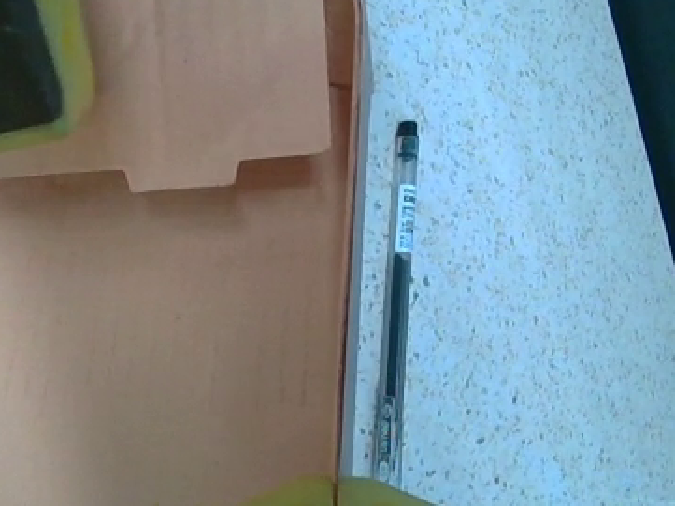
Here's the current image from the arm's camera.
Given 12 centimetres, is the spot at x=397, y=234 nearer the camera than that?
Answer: No
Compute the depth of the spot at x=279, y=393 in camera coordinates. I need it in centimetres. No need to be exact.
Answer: Approx. 13 centimetres
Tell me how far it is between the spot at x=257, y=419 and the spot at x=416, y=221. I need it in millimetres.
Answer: Approx. 170 millimetres
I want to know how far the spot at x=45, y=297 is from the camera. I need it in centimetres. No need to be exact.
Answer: Approx. 14 centimetres
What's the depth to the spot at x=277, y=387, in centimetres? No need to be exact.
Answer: Approx. 13 centimetres
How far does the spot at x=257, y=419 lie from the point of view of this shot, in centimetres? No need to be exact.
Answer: Approx. 13 centimetres
